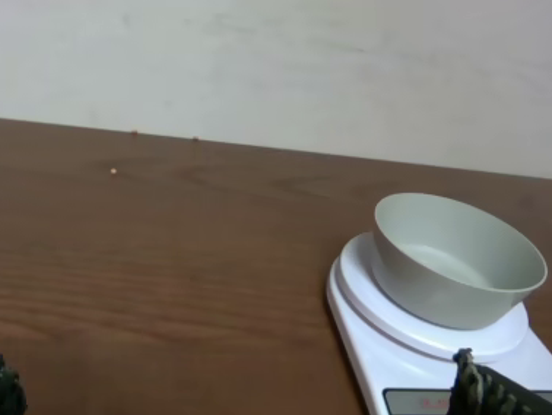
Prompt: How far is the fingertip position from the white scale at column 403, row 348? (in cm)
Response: 24.9 cm in a straight line.

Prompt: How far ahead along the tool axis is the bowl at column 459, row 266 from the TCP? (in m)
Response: 0.255 m in the pointing direction.

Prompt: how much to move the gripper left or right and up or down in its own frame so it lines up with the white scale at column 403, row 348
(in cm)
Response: You'd move 10.9 cm right and 14.0 cm down.

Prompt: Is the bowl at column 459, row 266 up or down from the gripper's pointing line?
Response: Move down.

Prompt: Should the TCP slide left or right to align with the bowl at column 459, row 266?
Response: I'm going with right.

